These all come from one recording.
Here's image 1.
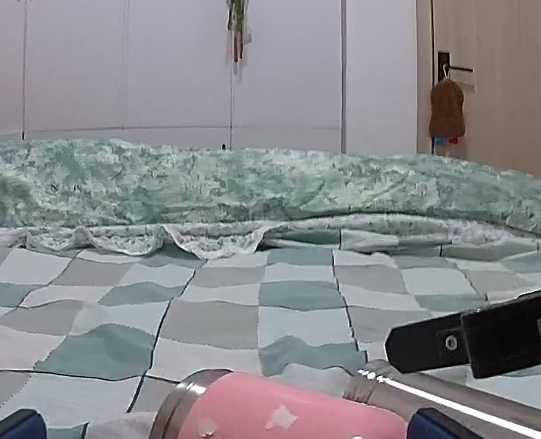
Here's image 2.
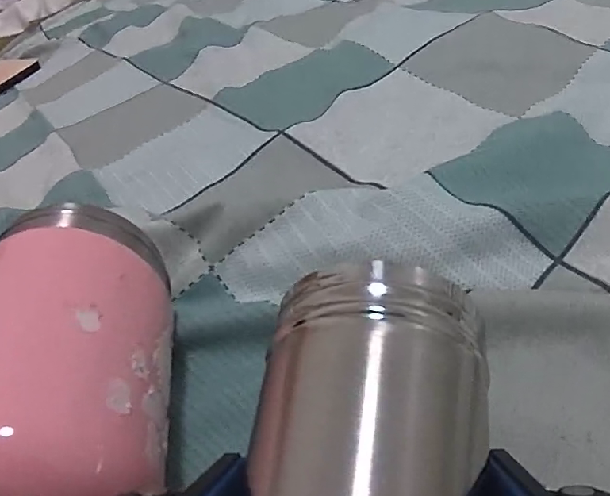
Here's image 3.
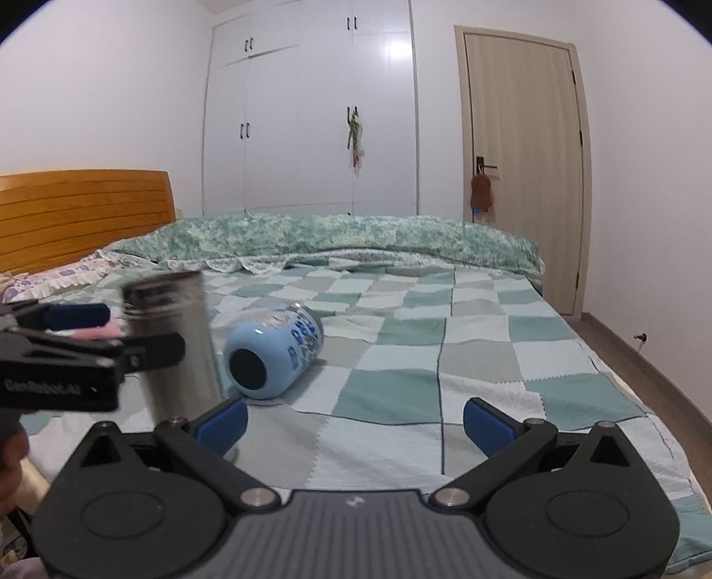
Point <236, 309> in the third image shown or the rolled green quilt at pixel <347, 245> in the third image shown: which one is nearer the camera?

Point <236, 309> in the third image shown.

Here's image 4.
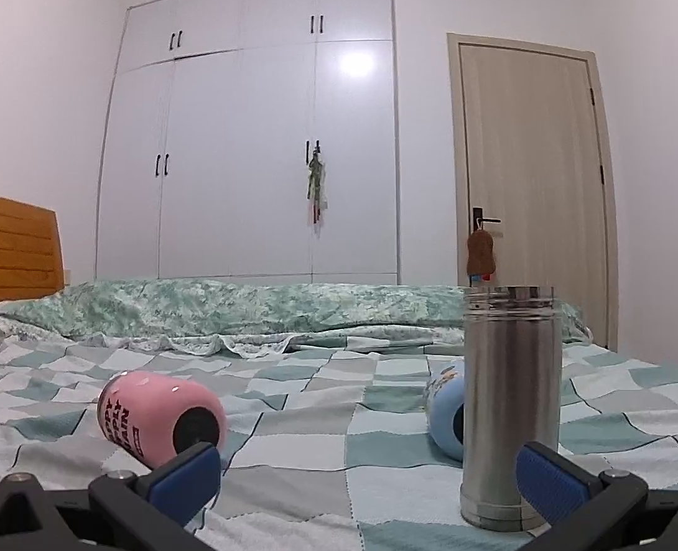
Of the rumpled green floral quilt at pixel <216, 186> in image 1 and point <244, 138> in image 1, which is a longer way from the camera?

Point <244, 138> in image 1.

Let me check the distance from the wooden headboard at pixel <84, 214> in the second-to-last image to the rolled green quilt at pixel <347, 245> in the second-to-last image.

5.0ft.

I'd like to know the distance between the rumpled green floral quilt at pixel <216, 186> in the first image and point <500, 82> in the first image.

5.3ft.

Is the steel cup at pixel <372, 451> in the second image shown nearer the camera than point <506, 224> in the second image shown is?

Yes.

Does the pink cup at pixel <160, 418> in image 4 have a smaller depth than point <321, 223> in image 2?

No.

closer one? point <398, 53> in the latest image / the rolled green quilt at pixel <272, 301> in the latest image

The rolled green quilt at pixel <272, 301> in the latest image.

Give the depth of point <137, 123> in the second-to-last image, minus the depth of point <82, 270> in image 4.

-2.6ft.

